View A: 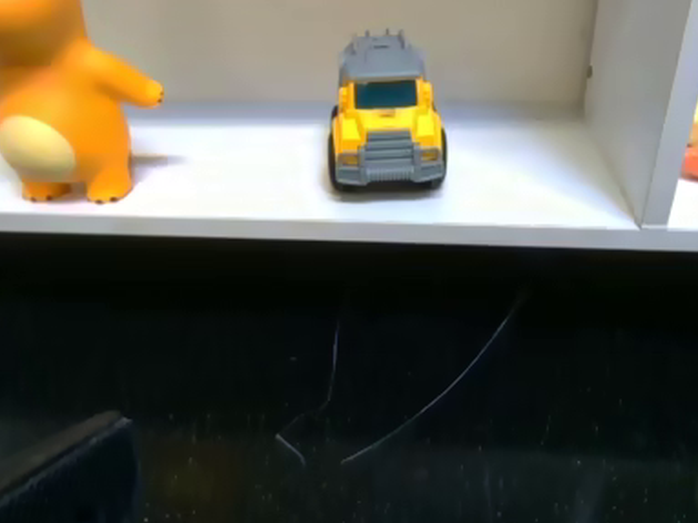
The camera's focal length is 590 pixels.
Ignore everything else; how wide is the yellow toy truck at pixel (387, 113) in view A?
Roughly 2.1 inches.
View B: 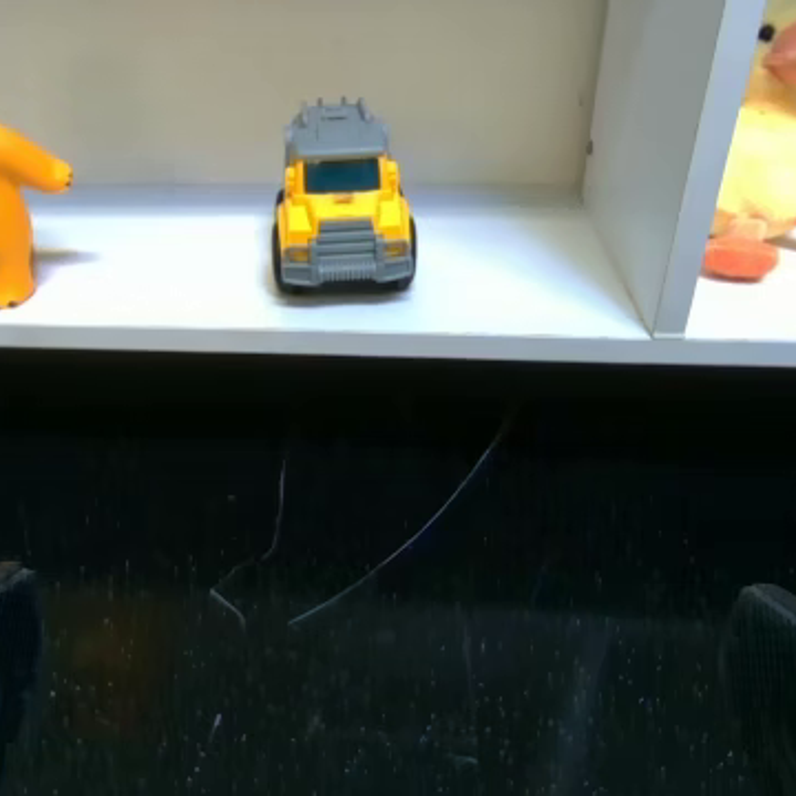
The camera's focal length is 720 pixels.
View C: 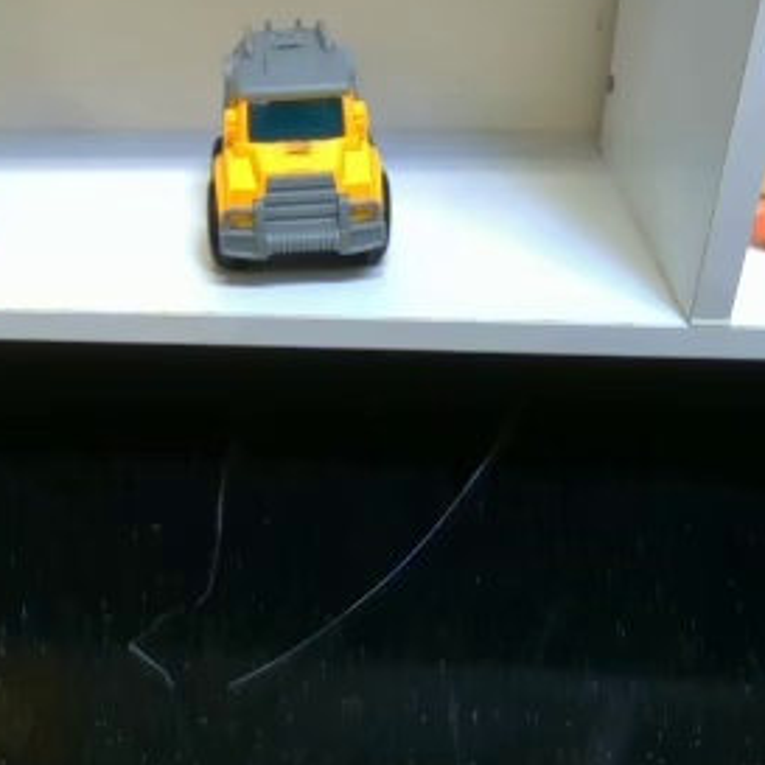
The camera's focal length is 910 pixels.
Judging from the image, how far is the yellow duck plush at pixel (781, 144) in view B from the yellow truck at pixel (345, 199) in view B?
Roughly 7.9 inches.
